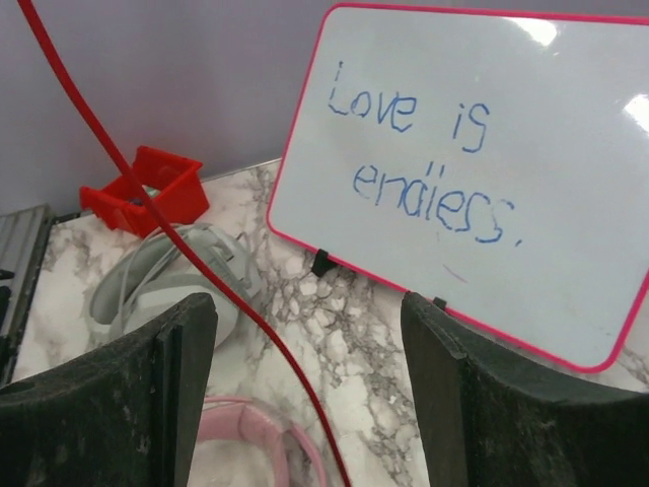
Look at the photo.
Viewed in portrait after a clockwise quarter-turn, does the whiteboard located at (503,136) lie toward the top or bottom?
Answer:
Bottom.
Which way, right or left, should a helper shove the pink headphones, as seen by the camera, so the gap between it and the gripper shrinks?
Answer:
Right.
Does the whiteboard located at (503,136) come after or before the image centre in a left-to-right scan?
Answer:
After.
